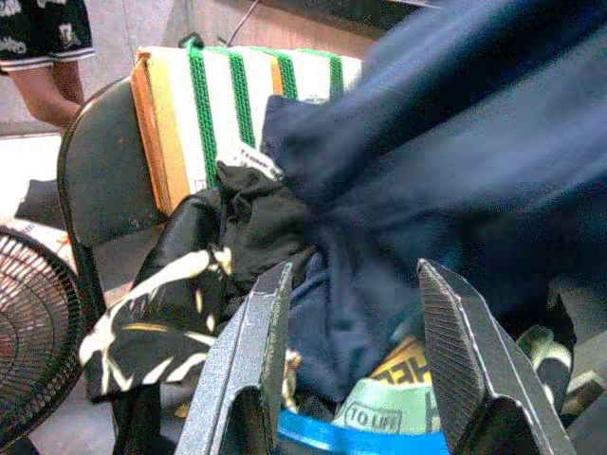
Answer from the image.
The estimated depth of the point at (266, 207) from the camera is thirty-one centimetres.
From the viewpoint of this photo, the point at (129, 99) is forty-three centimetres away.
The distance between the lens and the point at (260, 251) is thirty centimetres.
Relative to the camera, the point at (84, 222) is deeper than the point at (340, 301) by eighteen centimetres.
Seen from the camera, the point at (98, 396) lies at a depth of sixteen centimetres.
